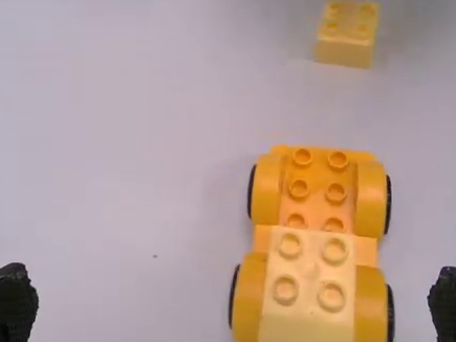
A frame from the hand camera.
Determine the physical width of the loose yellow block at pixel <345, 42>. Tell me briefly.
The loose yellow block at pixel <345, 42>: about 1.2 inches.
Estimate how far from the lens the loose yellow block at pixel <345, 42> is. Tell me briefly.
Maybe 9.0 inches.
